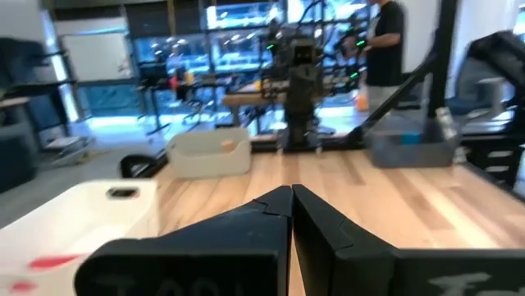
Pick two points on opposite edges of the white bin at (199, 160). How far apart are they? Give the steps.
Actual size ≈ 20.2 cm
Opposite edges: (169, 159), (250, 149)
Size in the image = √((250 − 169)² + (159 − 149)²) = 82 px
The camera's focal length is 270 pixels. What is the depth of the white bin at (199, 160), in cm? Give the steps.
Depth = focal length × actual size / size in the image = 270 × 20.2 / 82 = 66.5 cm
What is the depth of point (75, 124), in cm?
385.5
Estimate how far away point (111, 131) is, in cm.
388.5
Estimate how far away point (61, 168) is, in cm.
310.6
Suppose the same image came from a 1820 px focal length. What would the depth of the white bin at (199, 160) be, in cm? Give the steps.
Depth = focal length × actual size / size in the image = 1820 × 20.2 / 82 = 448.3 cm
